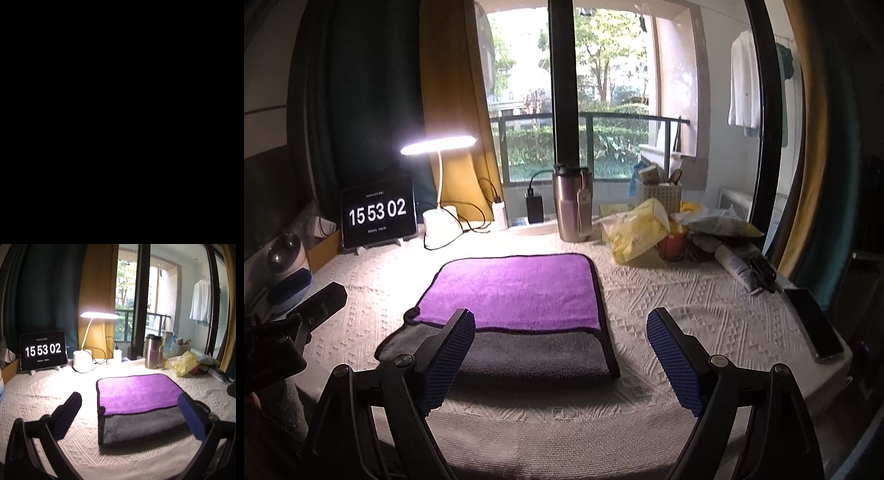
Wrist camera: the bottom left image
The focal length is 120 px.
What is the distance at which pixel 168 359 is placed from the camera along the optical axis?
49.7 centimetres

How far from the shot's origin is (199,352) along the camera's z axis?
1.867m

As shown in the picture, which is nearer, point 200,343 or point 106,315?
point 106,315

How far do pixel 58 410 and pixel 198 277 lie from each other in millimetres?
2599

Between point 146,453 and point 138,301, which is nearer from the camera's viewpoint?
point 146,453

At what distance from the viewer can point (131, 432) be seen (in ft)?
0.673

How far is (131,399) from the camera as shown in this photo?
13.03 inches

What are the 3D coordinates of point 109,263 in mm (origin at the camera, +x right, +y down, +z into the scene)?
(-56, -457, 391)

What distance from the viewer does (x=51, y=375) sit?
1.421 feet

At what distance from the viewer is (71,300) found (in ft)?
1.523

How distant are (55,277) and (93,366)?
49.9 centimetres

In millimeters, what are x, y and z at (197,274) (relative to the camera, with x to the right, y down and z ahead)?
(1488, -1709, 1329)

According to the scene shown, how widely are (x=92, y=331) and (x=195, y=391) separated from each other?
0.518 m

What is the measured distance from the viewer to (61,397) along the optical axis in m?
0.320

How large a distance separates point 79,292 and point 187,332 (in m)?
2.479

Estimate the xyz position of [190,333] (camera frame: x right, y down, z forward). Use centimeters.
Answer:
(162.6, -66.2, 218.9)

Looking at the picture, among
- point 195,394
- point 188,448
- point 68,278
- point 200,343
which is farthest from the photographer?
point 200,343

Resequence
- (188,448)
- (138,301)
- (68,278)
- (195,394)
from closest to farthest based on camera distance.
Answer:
(188,448) < (195,394) < (68,278) < (138,301)

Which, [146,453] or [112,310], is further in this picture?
[112,310]

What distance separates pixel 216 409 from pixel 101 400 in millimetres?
370

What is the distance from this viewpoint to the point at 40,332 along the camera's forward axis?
465 millimetres

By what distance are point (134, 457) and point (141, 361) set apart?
1.561 ft

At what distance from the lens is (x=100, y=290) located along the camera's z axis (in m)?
0.452
